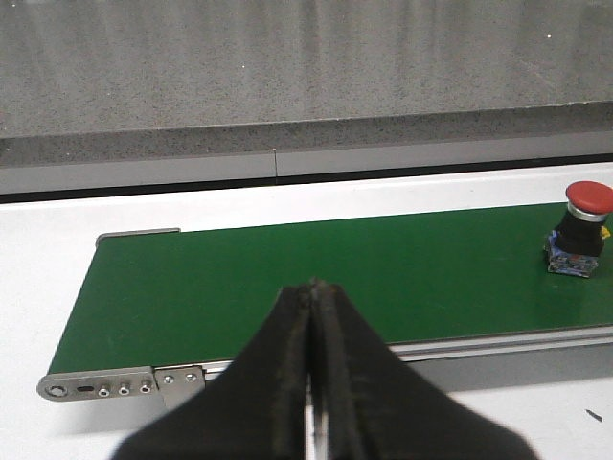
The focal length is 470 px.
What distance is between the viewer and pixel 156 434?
2.14 inches

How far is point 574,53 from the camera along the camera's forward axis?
729mm

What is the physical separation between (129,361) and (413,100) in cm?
45.9

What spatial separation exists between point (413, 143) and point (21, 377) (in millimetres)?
494

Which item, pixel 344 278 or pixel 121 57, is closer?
pixel 344 278

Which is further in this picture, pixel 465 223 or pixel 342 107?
pixel 342 107

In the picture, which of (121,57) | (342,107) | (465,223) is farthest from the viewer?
(121,57)

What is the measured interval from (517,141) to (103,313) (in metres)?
0.536

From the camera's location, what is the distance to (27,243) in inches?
21.65

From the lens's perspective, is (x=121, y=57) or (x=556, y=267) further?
(x=121, y=57)

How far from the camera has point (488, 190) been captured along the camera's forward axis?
61.9 cm

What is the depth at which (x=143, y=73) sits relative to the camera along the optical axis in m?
0.706

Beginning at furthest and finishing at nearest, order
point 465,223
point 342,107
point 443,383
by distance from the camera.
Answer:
point 342,107 > point 465,223 > point 443,383

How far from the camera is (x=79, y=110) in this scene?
0.611m

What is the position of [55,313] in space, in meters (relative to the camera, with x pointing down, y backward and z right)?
(0.101, -0.466, -0.247)

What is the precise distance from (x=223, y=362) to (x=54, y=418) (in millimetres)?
159

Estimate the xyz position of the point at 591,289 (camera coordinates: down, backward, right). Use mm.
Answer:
(64, -381, 227)

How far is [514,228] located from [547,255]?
0.141ft

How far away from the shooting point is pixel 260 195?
622 millimetres

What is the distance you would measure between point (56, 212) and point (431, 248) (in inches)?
18.13

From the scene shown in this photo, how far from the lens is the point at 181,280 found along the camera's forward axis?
0.406 metres

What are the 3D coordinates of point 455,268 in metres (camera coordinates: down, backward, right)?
(0.050, -0.407, 0.127)

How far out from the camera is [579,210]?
0.372 meters
